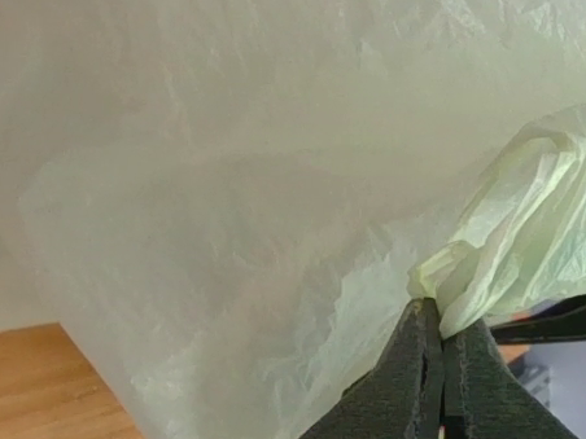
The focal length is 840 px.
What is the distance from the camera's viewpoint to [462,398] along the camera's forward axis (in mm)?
97

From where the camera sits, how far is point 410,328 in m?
0.125

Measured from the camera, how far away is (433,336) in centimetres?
12.4

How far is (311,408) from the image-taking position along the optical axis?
16.4 cm

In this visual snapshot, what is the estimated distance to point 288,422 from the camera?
0.169m

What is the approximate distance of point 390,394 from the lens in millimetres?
99

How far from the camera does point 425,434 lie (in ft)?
0.294
